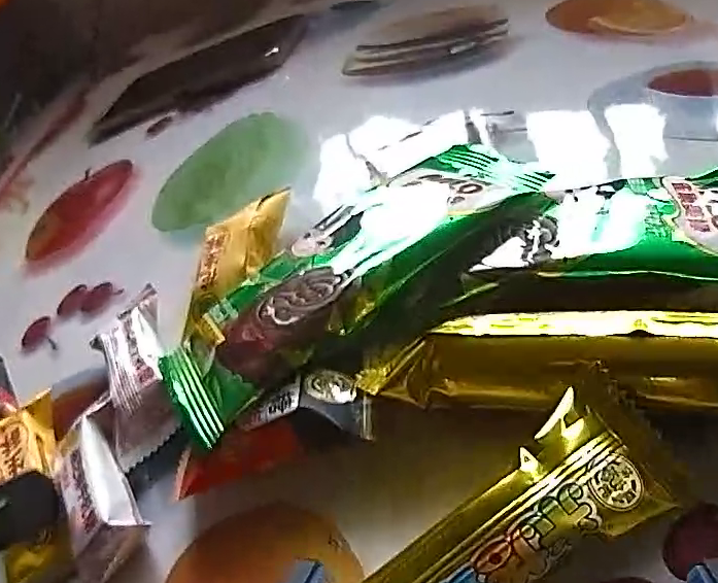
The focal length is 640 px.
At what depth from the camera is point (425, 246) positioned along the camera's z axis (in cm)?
17.8

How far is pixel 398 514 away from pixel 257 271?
9.3 cm

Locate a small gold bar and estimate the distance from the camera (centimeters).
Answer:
[506, 540], 11.1 centimeters

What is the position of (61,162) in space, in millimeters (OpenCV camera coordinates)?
(-230, -105, 443)

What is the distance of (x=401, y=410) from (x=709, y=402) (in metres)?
0.081

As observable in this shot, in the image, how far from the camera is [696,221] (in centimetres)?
15.0

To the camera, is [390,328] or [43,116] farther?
[43,116]

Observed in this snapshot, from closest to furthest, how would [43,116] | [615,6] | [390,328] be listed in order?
[390,328] → [615,6] → [43,116]

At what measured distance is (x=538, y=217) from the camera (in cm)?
17.7

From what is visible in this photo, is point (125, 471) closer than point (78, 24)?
Yes

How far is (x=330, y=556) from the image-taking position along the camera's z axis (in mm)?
147

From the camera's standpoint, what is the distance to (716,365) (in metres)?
0.120

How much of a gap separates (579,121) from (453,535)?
0.179 metres

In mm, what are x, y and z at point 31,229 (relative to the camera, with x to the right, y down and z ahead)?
(-217, -49, 379)

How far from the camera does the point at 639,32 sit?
274mm

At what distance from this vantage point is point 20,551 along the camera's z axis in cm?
18.0

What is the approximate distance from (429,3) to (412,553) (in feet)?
1.176

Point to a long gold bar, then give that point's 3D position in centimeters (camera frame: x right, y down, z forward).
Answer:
(630, 364), at (5.9, 1.5, 12.9)

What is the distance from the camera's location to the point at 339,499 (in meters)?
0.158
